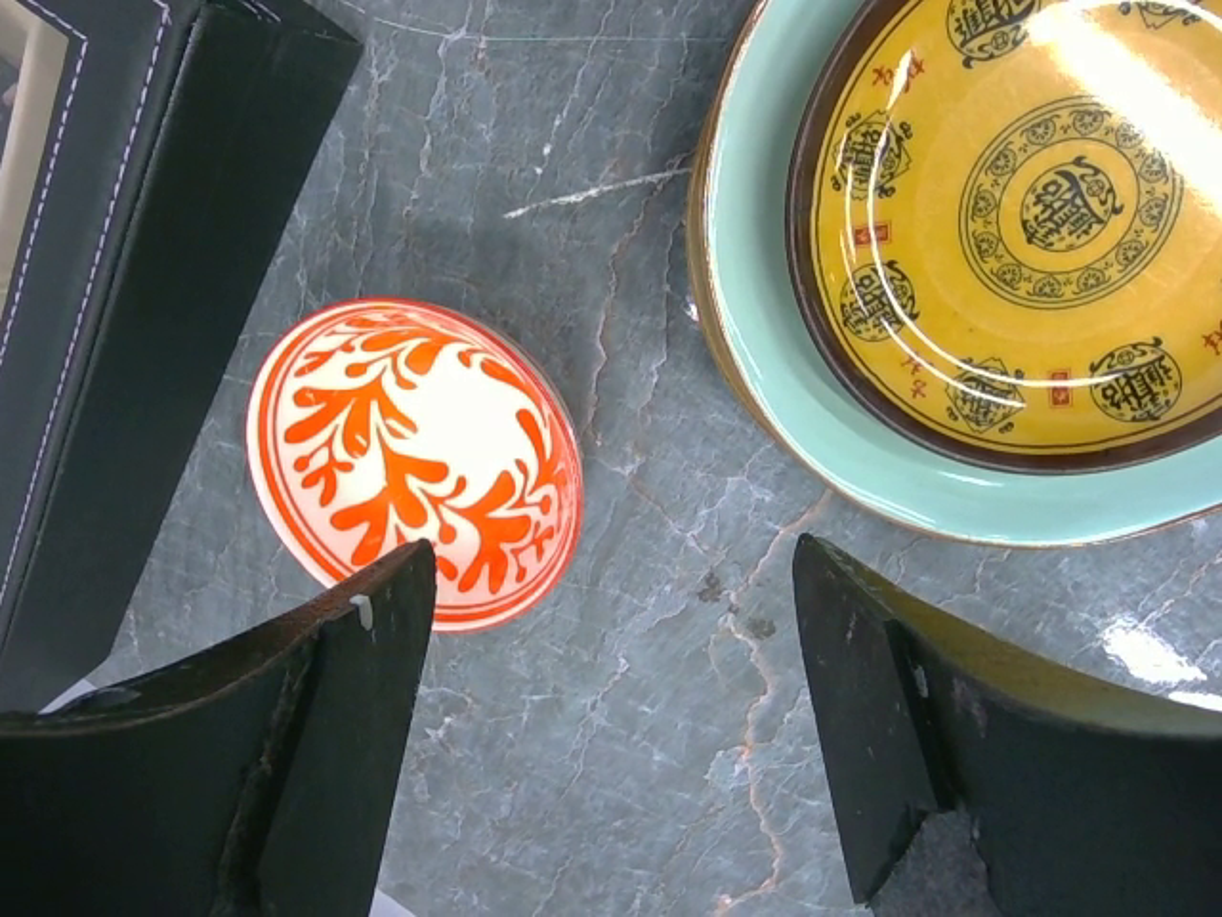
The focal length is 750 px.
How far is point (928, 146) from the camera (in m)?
0.202
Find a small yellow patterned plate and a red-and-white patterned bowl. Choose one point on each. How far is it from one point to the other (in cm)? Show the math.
Small yellow patterned plate: at (1003, 220), depth ≈ 20.6 cm
Red-and-white patterned bowl: at (401, 425), depth ≈ 28.1 cm
Difference across the image ≈ 19.6 cm
Depth difference = 28.1 - 20.6 = 7.5 cm
Total distance = √(difference across the image² + depth difference²) = √(19.6² + 7.5²) = 21.0 cm
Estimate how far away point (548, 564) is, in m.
0.245
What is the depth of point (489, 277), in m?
0.269
